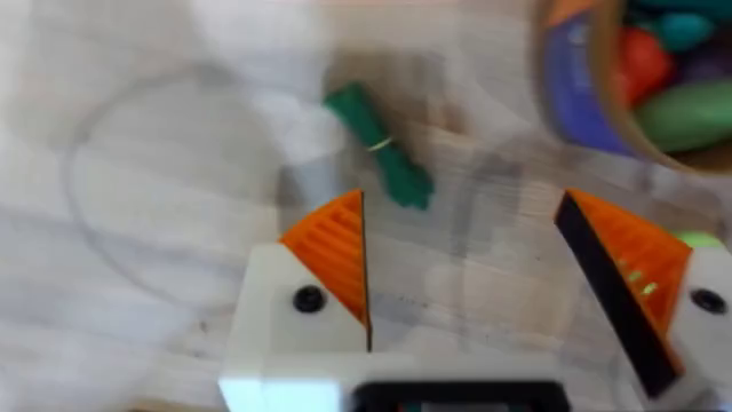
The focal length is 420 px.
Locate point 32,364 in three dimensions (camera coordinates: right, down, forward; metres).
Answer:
(-0.235, 0.110, 0.296)

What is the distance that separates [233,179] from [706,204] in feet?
1.294

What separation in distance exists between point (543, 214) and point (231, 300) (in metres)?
0.255

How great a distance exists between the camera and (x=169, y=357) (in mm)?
309

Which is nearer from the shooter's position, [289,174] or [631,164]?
[289,174]

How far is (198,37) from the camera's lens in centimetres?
29.3

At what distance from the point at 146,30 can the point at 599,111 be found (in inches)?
12.30

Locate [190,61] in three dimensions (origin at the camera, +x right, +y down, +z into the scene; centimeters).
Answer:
(-12.1, -10.5, 29.3)

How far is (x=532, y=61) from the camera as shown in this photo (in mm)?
328

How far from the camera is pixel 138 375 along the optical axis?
0.307 m

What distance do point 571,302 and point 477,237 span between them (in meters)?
0.102

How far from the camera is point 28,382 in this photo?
297 millimetres

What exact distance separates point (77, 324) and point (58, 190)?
0.314ft

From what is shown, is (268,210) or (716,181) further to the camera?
(716,181)

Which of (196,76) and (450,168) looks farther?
(450,168)

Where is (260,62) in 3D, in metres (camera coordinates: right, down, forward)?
(-0.074, -0.106, 0.300)

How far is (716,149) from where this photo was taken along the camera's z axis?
0.915ft

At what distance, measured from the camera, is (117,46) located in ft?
0.940

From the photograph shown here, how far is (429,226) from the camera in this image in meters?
0.326

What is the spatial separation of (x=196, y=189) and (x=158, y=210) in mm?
30

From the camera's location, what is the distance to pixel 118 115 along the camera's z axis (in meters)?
0.289
